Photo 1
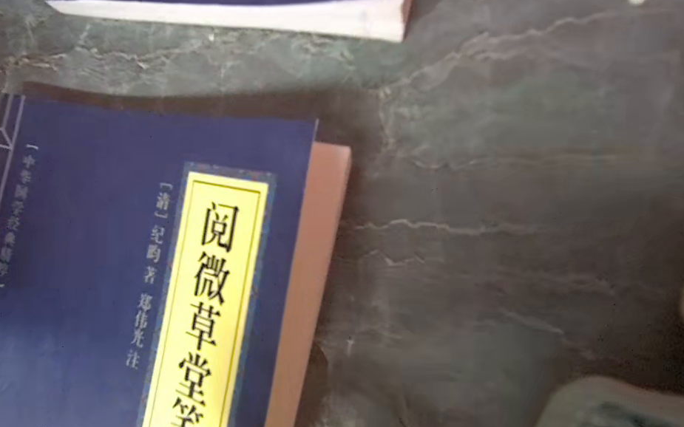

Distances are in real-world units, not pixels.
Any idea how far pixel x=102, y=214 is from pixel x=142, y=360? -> 0.049 m.
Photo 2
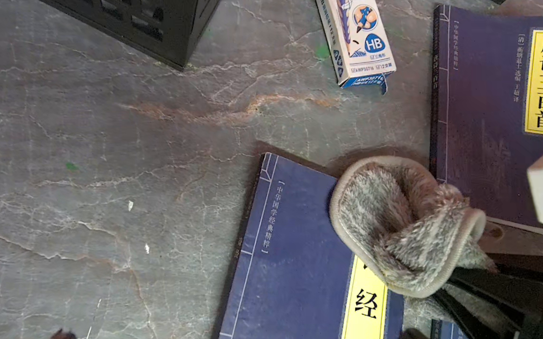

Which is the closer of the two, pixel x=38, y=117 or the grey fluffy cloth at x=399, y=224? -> Pixel x=38, y=117.
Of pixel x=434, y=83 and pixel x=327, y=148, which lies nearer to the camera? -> Pixel x=327, y=148.
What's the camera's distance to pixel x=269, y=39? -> 0.265 m.
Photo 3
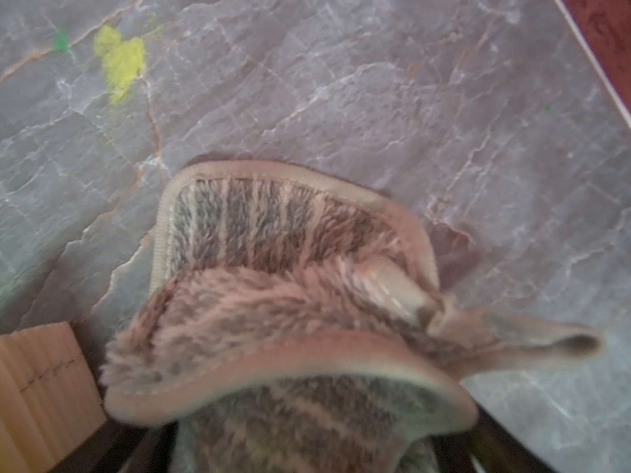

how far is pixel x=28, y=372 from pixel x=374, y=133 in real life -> 0.140 m.
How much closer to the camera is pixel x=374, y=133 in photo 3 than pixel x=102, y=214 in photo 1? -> 0.048 m.
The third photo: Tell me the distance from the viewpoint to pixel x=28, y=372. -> 0.075 m.
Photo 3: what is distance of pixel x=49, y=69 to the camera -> 0.108 m.
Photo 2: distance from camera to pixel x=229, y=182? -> 0.233 m.
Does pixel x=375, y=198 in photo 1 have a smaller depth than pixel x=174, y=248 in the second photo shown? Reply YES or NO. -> YES.
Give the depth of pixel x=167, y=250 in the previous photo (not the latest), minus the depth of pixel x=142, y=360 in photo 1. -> 0.064 m.
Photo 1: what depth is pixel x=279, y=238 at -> 0.143 m.
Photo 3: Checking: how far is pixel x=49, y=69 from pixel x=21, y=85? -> 0.014 m.
